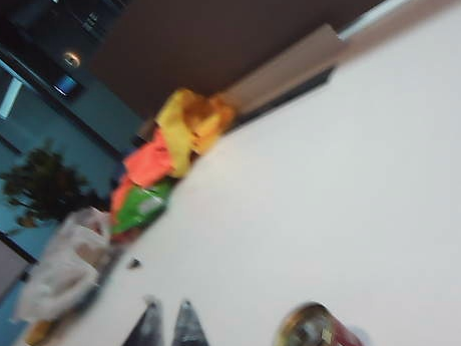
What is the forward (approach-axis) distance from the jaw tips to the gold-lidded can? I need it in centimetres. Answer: 12.7 cm.
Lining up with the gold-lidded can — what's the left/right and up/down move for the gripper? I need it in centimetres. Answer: 7.2 cm to the right, 20.0 cm down.
